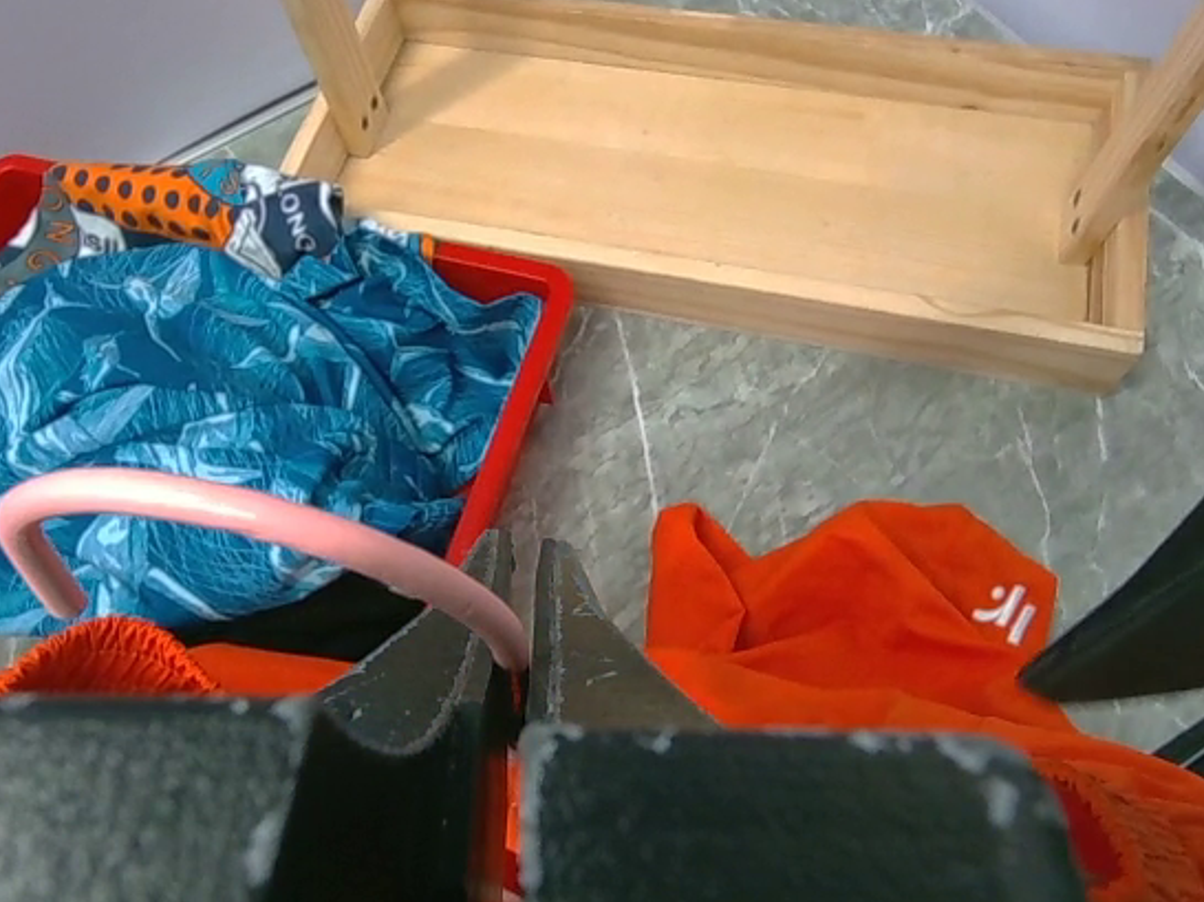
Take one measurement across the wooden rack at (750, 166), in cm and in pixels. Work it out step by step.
Actual span ≈ 55.6 cm
Edges: (287, 155), (1167, 155)
Span in the image = 1167 − 287 = 880 px
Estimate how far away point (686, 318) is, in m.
0.581
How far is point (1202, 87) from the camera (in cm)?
43.3
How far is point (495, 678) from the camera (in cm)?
9.1
